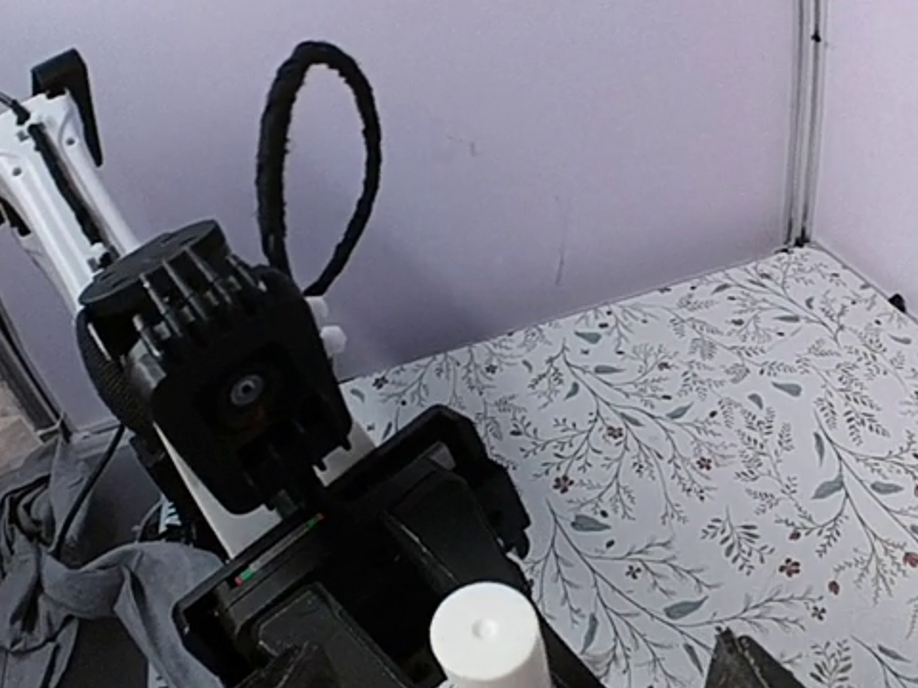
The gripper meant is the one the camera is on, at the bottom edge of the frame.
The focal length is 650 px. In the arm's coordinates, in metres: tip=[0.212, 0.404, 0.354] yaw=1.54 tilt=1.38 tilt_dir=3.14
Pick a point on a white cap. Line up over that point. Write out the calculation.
White cap: at (486, 639)
Where the gripper would land: (515, 678)
Offset right in the image ≈ -0.002 m
Offset up in the image ≈ -0.003 m
Image right, in the arm's axes = (cos(yaw), sin(yaw)) = (cos(1.54), sin(1.54)) = (0.031, 1.000)
Image up, in the arm's axes = (-sin(yaw), cos(yaw)) = (-1.000, 0.031)
Move = offset right × image right + offset up × image up = -0.002 × (0.031, 1.000) + (-0.003) × (-1.000, 0.031) = (0.003, -0.002) m
Target = tip + move = (0.212, 0.404) + (0.003, -0.002) = (0.215, 0.402) m
Distance to move = √(0.003² + (-0.002)²) = 0.004 m
Already lined up (within 0.02 m)? 0.004 < 0.02, so yes
